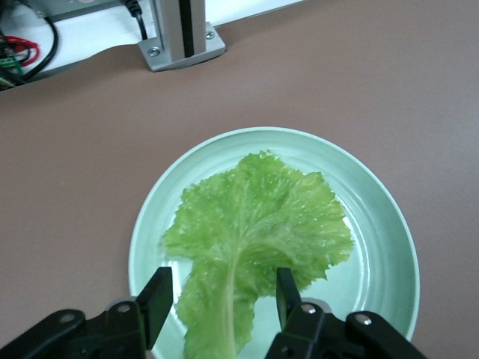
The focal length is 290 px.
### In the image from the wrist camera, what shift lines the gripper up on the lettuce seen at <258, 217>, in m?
Move the gripper 0.022 m to the right and 0.033 m up.

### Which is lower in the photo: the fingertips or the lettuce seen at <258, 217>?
In the photo, the fingertips appear lower than the lettuce seen at <258, 217>.

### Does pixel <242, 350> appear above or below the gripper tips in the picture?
In the picture, pixel <242, 350> is below the gripper tips.

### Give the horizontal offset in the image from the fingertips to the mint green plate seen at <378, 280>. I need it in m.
About 0.109 m to the right.

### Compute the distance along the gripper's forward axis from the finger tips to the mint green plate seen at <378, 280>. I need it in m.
It's 0.043 m.

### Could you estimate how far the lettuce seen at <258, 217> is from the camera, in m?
I'd say 0.210 m.

